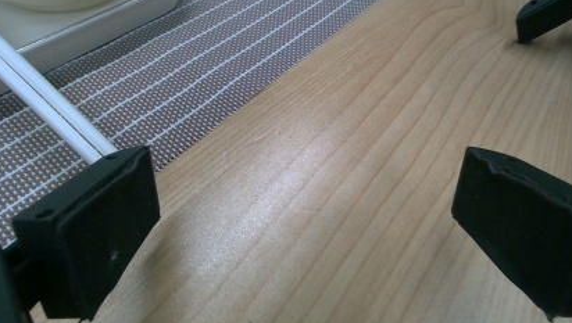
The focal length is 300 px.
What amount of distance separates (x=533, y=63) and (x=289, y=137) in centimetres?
16.2

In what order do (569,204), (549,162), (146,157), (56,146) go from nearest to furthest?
1. (569,204)
2. (146,157)
3. (56,146)
4. (549,162)

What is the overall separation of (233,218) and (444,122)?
0.111m

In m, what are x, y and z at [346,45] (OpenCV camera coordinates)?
(0.034, -0.066, 0.170)

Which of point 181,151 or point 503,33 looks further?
point 503,33

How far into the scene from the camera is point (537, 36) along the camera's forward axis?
184mm

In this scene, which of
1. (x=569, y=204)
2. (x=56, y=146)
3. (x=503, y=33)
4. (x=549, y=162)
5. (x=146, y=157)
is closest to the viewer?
(x=569, y=204)

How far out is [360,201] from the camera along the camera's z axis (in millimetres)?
120

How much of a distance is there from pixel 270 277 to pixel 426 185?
7.6 centimetres

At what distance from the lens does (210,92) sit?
0.461ft

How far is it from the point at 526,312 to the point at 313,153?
0.095 meters

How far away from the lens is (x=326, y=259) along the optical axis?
4.20 inches

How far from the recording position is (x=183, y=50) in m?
0.153

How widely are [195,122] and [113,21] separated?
0.066 m

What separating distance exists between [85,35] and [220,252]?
116mm

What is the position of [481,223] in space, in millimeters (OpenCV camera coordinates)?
(53, 17, 81)

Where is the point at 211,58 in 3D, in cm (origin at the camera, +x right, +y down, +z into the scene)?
(-3.8, -5.2, 15.2)

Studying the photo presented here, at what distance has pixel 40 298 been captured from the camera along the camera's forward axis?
0.058 metres

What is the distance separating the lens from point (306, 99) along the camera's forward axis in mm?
145

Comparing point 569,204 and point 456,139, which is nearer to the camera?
point 569,204

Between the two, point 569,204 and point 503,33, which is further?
point 503,33

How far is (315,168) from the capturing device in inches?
4.95

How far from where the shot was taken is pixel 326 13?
18.3 centimetres
